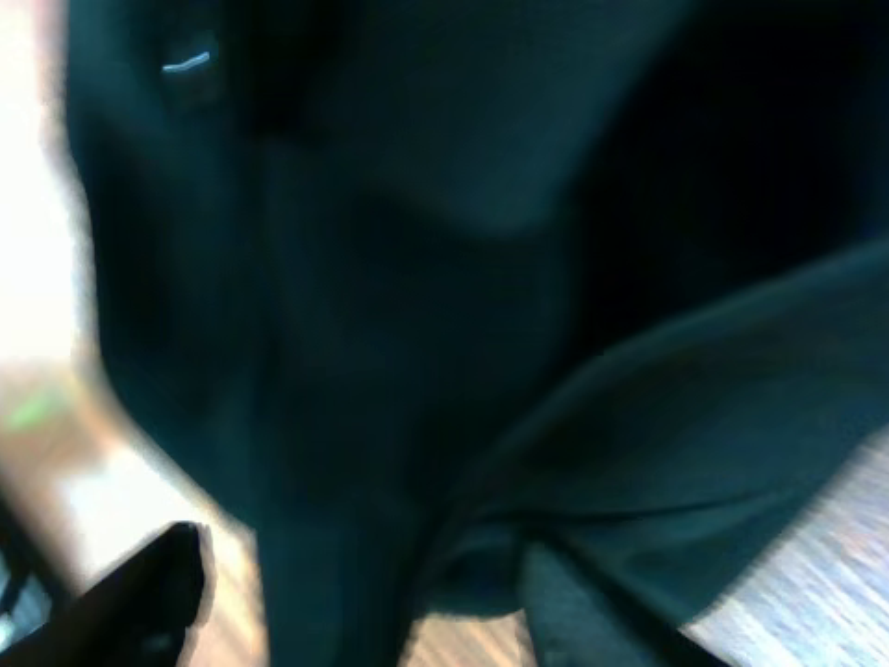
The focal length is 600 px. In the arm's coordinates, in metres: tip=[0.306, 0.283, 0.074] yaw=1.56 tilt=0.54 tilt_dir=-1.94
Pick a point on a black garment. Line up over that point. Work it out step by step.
Black garment: pixel (528, 243)
Spot straight below the gripper: (493, 411)
Offset right in the image ≈ 0.004 m
Offset up in the image ≈ 0.042 m
Image right, in the arm's axes = (cos(yaw), sin(yaw)) = (cos(1.56), sin(1.56)) = (0.011, 1.000)
Image up, in the arm's axes = (-sin(yaw), cos(yaw)) = (-1.000, 0.011)
Move = offset right × image right + offset up × image up = 0.004 × (0.011, 1.000) + 0.042 × (-1.000, 0.011) = (-0.042, 0.004) m
New position = tip + move = (0.306, 0.283) + (-0.042, 0.004) = (0.264, 0.287) m
Length of the move = √((-0.042)² + 0.004²) = 0.042 m
Lined up before the move (within 0.02 m)? 0.042 ≥ 0.02, so no
